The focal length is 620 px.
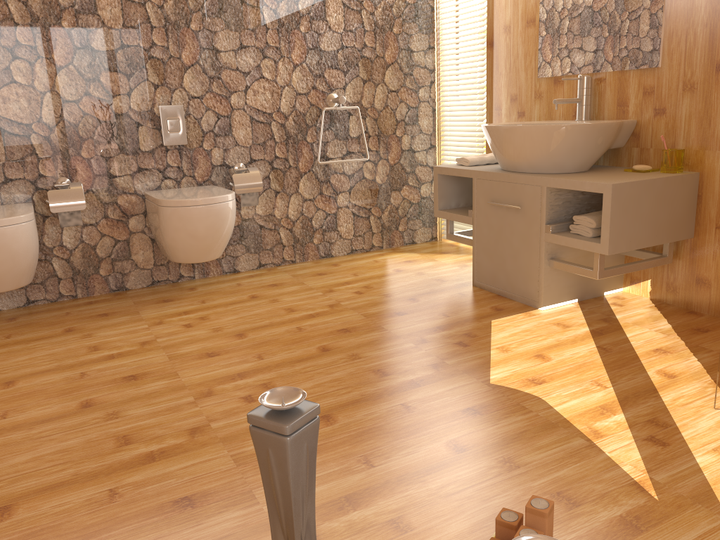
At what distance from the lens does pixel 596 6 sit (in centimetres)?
278

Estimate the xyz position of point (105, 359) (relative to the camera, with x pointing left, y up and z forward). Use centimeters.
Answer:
(96, -34, 235)

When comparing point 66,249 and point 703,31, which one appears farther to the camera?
point 66,249

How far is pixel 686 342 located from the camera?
2263 mm

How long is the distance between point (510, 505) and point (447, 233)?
79.1 inches

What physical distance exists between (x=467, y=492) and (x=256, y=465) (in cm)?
54

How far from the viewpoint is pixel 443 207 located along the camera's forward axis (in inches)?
129

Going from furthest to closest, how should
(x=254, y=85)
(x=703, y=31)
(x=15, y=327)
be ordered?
1. (x=254, y=85)
2. (x=15, y=327)
3. (x=703, y=31)

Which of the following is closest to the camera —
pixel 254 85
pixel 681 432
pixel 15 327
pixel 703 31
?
pixel 681 432

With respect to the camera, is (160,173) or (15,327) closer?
(15,327)

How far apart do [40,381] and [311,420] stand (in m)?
1.66

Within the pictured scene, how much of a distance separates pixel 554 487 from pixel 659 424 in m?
0.46

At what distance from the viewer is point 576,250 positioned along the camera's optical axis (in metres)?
2.70

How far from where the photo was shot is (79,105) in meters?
2.98

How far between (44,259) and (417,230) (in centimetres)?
216

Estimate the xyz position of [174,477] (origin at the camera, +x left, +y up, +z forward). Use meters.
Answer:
(0.47, -0.52, 1.56)

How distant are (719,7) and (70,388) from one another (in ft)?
8.85

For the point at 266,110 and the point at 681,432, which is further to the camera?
the point at 266,110

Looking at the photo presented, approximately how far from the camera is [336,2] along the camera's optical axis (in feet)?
11.4

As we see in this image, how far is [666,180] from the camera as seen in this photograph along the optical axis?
239 centimetres

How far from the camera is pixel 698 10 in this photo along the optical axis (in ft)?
7.82

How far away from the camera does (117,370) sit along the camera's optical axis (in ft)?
7.35

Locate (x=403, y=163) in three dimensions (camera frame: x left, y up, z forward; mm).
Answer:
(-270, 664, 3889)
